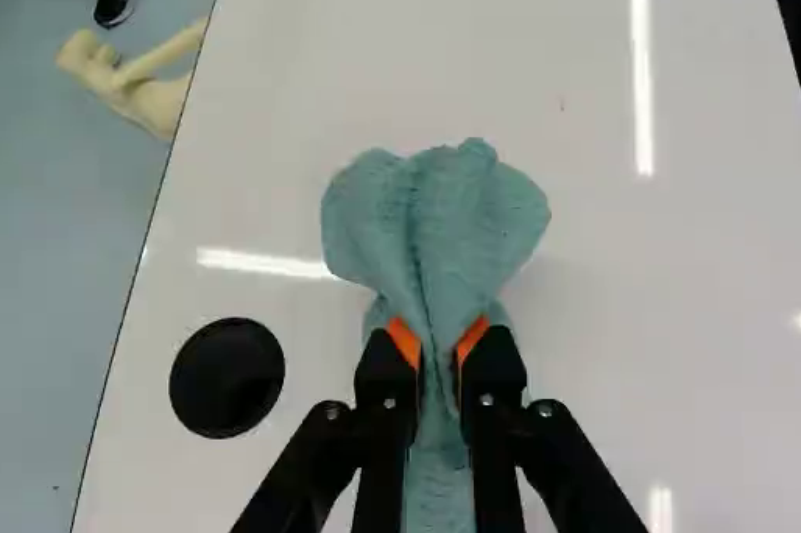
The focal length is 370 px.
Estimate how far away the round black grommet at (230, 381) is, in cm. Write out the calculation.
True size ≈ 8.7 cm
Opposite edges: (188, 339), (264, 415)
Apparent size = √((264 − 188)² + (415 − 339)²) = 107 px
Distance = focal length × true size ÷ apparent size = 370 × 8.7 ÷ 107 = 30.1 cm
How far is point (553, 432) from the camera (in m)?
0.115
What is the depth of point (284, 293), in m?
0.307
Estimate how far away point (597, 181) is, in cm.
33.4
